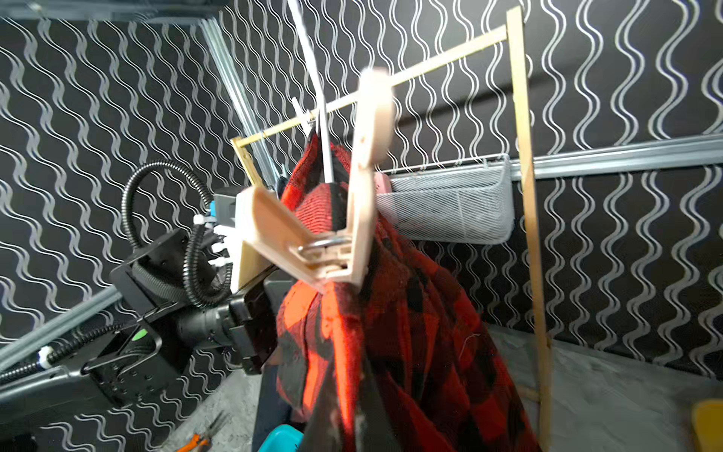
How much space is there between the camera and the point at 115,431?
64.0cm

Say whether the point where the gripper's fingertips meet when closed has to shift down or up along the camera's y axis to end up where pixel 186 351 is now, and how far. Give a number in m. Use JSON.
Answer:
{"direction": "down", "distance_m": 0.078}

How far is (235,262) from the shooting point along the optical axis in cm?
23.1

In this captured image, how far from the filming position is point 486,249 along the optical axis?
608 mm

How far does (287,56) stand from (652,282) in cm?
92.1

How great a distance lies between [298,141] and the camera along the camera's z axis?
818mm

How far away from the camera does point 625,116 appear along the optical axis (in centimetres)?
38.3

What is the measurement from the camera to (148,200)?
2.213ft

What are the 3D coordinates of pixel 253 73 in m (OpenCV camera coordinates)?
(-0.313, -0.442, 0.807)

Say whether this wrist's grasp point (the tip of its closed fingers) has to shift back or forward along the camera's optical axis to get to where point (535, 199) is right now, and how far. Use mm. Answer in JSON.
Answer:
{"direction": "forward", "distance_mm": 218}

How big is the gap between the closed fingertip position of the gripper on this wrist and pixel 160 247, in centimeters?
24.7

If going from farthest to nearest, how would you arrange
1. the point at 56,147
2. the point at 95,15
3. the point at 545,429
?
the point at 95,15 → the point at 56,147 → the point at 545,429

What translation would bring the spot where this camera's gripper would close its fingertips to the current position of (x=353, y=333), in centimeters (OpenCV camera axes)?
(0.0, -2.3, -2.8)

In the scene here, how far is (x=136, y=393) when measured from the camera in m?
0.266

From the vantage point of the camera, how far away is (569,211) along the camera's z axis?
477 mm

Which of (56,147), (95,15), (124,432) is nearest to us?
(56,147)

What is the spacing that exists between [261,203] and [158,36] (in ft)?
3.018

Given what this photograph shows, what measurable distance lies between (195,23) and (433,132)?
30.53 inches

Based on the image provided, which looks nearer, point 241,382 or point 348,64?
point 348,64

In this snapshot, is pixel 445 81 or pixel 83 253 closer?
pixel 445 81

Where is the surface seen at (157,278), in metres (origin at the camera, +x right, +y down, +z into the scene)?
(-0.186, 0.050, 0.241)

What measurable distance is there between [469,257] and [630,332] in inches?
12.40

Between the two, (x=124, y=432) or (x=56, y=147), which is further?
(x=124, y=432)

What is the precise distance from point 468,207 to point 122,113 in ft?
2.733

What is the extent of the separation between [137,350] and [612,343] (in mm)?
816

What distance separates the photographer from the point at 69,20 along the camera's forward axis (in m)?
0.562

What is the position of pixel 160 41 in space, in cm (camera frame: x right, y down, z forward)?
(-52.6, -46.1, 69.1)
